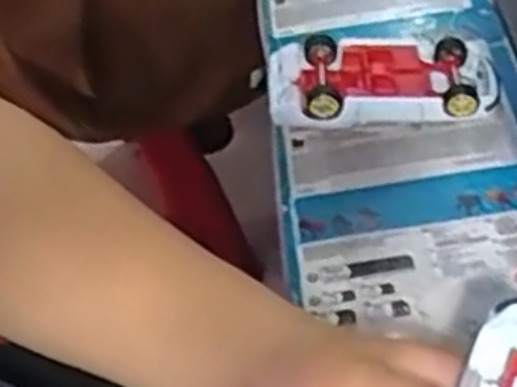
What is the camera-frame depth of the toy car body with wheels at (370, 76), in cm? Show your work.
Edge pixels: (268, 80), (498, 80)
Physical size across the line of sight: about 13.6 cm
Size in the image = 498 - 268 = 230 px
Focal length: about 900 px
Distance = focal length * physical size / size in the image = 900 * 13.6 / 230 = 53.2 cm
